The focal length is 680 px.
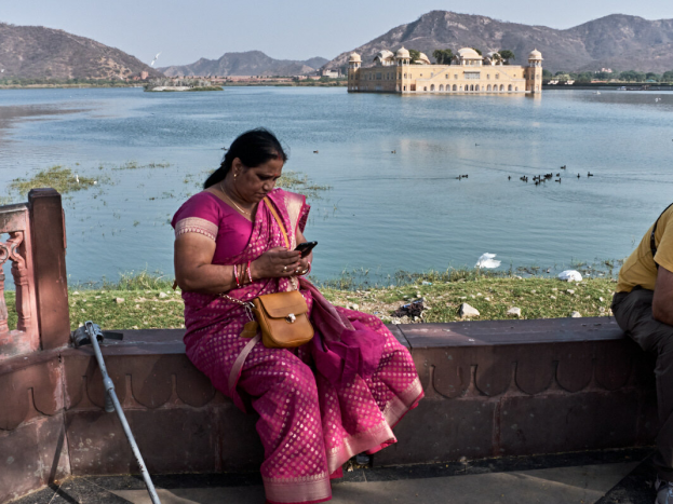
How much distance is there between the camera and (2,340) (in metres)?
2.48

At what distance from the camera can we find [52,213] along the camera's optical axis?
8.30 ft

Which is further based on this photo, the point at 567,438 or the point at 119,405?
the point at 567,438

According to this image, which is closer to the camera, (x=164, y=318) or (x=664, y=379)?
(x=664, y=379)

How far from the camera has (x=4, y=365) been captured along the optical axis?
2443 millimetres

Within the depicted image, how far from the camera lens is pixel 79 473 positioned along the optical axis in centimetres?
264

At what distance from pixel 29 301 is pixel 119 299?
3000 millimetres

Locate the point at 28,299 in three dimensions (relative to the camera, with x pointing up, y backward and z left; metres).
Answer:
(-0.18, -2.53, 1.15)

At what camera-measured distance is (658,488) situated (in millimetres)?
2512

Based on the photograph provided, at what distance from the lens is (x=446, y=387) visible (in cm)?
277

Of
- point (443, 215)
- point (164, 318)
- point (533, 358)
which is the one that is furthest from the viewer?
point (443, 215)

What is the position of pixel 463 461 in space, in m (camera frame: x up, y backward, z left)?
(-0.87, -2.82, -0.53)

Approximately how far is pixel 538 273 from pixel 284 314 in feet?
24.5

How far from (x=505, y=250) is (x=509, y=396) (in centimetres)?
848

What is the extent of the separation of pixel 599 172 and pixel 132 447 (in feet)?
68.3

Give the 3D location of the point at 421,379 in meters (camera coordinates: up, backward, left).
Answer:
(-0.52, -2.75, -0.34)

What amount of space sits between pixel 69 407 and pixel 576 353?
204 cm

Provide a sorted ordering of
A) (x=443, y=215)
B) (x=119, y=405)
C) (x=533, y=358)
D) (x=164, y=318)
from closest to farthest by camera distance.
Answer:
(x=119, y=405), (x=533, y=358), (x=164, y=318), (x=443, y=215)

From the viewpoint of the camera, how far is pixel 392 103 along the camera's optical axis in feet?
230

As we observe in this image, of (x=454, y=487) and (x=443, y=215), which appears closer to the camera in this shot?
(x=454, y=487)

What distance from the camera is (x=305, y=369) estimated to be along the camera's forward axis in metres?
2.36

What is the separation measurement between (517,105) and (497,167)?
4980 cm

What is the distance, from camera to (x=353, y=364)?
2399 mm
